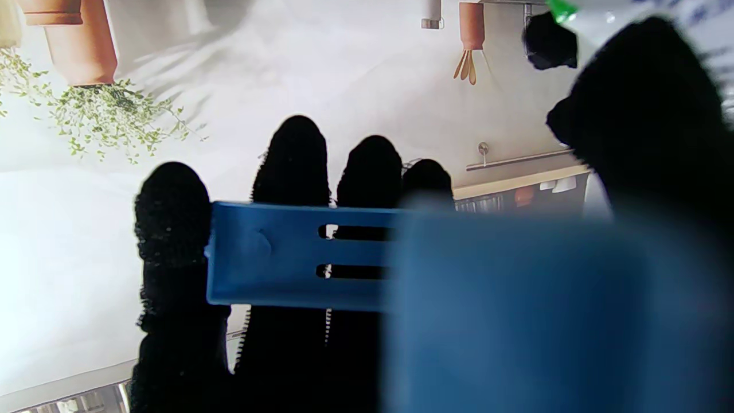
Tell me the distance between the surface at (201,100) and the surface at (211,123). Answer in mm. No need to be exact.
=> 41 millimeters
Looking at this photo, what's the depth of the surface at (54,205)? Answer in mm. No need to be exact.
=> 506 millimeters
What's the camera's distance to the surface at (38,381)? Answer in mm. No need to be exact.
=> 530 millimeters
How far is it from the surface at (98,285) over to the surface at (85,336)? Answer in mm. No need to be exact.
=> 96 millimeters
